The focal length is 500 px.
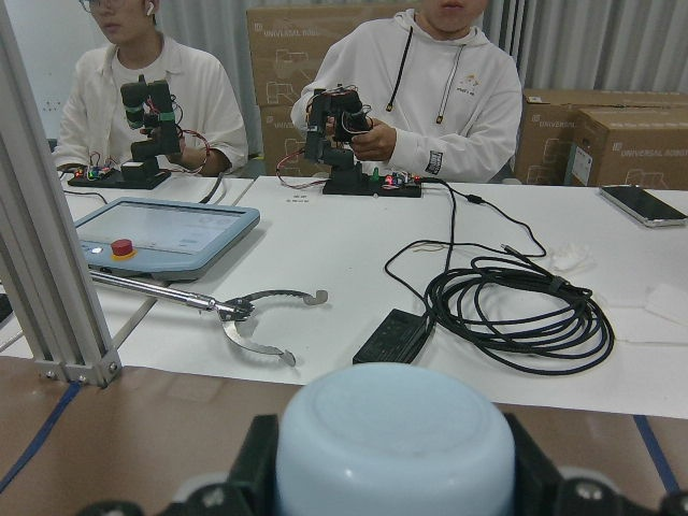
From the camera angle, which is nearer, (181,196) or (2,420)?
(2,420)

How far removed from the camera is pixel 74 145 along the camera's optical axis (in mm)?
1452

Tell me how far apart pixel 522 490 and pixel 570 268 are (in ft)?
2.249

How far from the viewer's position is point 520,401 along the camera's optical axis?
528mm

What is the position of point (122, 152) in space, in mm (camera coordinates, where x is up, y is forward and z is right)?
(301, 1418, -636)

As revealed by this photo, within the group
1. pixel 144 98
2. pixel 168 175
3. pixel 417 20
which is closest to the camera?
pixel 144 98

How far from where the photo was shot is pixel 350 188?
1.011 metres

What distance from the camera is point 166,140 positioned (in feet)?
3.449

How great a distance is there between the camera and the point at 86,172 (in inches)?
42.96

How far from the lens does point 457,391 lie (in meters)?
0.135

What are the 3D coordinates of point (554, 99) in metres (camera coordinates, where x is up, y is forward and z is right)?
(0.884, 2.783, 1.158)

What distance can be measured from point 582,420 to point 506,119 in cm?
103.7

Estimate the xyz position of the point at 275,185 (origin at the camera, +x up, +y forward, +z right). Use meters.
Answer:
(0.154, 1.061, -0.150)

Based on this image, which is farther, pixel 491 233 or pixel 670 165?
pixel 670 165

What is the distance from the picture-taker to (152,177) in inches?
42.09

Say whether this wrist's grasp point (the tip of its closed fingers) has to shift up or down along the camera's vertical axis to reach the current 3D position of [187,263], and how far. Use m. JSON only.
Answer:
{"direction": "up", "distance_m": 0.049}

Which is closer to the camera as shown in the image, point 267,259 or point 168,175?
point 267,259

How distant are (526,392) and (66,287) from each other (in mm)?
455

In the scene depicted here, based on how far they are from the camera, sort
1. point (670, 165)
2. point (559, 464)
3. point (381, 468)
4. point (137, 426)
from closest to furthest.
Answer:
point (381, 468), point (559, 464), point (137, 426), point (670, 165)

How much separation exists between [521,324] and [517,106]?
87.2 cm

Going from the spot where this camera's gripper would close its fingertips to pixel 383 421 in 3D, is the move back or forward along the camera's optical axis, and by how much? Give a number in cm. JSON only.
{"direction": "back", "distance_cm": 3.9}

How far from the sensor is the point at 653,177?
2.366m

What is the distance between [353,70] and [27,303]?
1.119 m

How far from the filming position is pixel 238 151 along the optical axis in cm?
143.6

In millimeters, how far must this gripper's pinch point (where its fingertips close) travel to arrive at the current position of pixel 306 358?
437

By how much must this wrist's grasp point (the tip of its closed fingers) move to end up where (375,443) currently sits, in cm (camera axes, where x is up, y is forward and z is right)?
(1.6, -4.7, -0.5)

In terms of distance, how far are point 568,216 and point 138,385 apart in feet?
2.514
